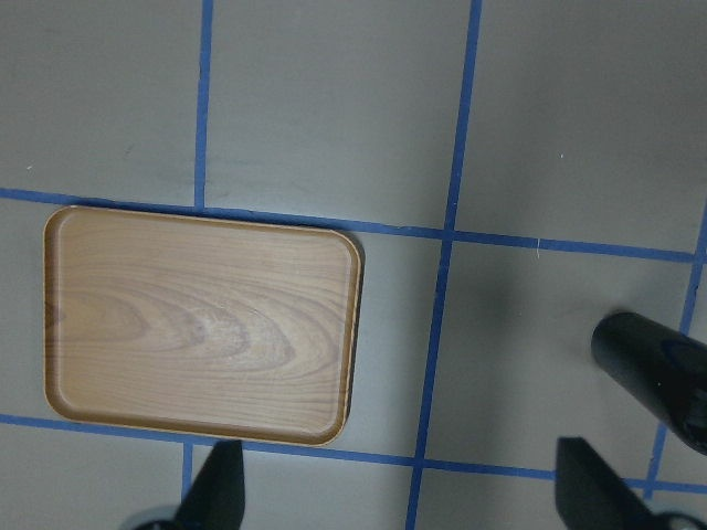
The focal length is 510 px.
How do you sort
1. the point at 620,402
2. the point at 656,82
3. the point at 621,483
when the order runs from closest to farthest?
the point at 621,483
the point at 656,82
the point at 620,402

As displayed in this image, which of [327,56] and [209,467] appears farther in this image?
[327,56]

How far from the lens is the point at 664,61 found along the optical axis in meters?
0.464

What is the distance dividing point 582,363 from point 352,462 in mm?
256

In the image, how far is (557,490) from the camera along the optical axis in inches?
5.78

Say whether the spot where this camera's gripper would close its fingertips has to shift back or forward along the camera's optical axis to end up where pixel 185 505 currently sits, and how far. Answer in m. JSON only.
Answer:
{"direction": "back", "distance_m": 0.046}

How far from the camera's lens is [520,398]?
0.520m

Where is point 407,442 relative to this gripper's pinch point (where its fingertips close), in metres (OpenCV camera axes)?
(0.039, 0.127, 0.370)

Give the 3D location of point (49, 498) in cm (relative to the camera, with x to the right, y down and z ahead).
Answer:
(-33.6, 25.5, 55.3)

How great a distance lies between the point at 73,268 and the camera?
1.666 ft

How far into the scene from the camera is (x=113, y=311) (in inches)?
20.25

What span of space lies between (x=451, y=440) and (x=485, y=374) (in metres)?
0.078

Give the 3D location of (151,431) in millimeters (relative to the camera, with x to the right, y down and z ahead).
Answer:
(-217, 176, 536)

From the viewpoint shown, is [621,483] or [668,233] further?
[668,233]

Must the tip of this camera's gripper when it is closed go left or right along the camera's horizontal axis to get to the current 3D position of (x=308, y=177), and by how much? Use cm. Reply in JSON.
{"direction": "left", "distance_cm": 5.9}

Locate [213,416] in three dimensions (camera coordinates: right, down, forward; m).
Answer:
(-0.150, 0.159, 0.530)

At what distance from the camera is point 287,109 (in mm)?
480

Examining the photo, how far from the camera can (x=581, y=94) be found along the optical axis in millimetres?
470

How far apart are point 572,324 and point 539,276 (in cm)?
6.0

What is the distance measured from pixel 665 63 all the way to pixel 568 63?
0.088 m

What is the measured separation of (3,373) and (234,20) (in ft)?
1.406

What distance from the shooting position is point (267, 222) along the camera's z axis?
49.7 centimetres

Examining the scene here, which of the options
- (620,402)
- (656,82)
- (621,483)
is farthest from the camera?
(620,402)

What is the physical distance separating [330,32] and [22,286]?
0.394m

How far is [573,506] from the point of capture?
0.442 ft

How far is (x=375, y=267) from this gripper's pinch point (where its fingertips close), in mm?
346

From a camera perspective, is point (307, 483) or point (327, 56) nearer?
point (327, 56)
